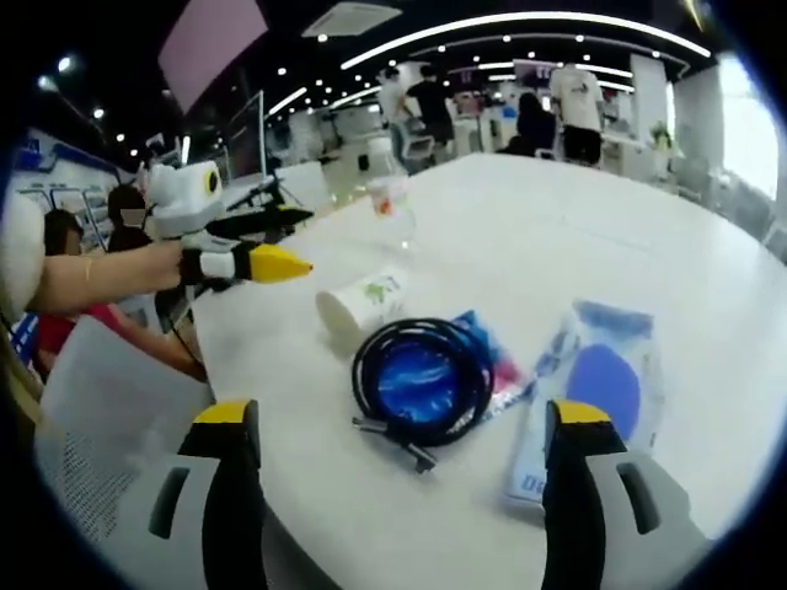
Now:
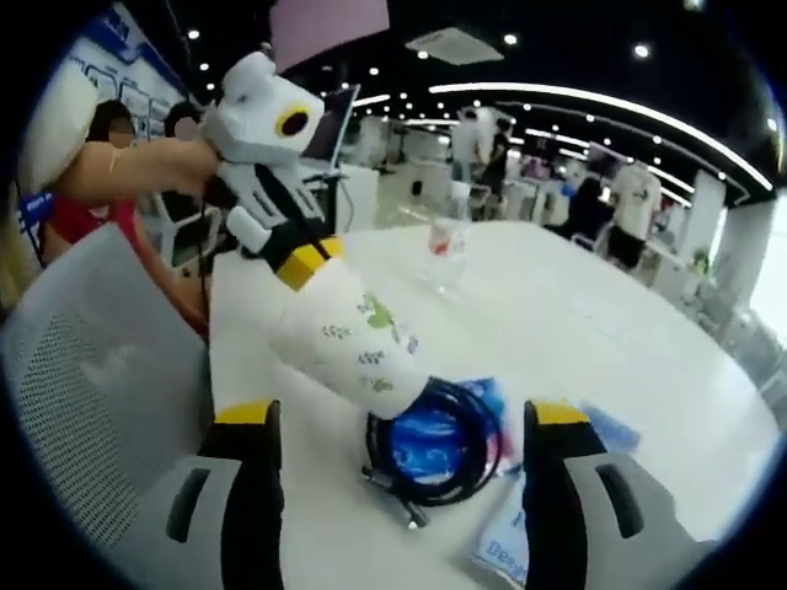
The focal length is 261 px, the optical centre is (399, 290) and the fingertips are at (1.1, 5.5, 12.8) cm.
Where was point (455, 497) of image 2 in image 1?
[464, 428]
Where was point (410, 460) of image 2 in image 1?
[408, 409]
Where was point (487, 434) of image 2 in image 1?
[482, 365]
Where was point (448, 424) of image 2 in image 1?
[442, 368]
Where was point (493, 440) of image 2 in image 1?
[489, 369]
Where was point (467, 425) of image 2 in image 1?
[458, 362]
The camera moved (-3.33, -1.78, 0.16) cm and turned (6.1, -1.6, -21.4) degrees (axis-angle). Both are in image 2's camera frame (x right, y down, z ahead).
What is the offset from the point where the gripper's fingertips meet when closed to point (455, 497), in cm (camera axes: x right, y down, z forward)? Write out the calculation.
In image 1: (464, 428)
Lens distortion: too large to triangulate
Estimated depth: about 14.3 cm
Right of the camera: about 4.1 cm
Down from the camera: about 15.2 cm
From the fingertips = (right, down, depth) - fingertips = (4.1, 15.2, 14.3) - (1.1, 5.5, 12.8) = (3.0, 9.7, 1.5) cm
Between the fingers? no
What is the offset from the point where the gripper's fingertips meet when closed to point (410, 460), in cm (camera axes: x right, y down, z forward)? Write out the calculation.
In image 1: (408, 409)
Lens distortion: too large to triangulate
Estimated depth: about 17.6 cm
Right of the camera: about 0.9 cm
Down from the camera: about 13.6 cm
From the fingertips = (right, down, depth) - fingertips = (0.9, 13.6, 17.6) - (1.1, 5.5, 12.8) = (-0.2, 8.1, 4.8) cm
Between the fingers? no
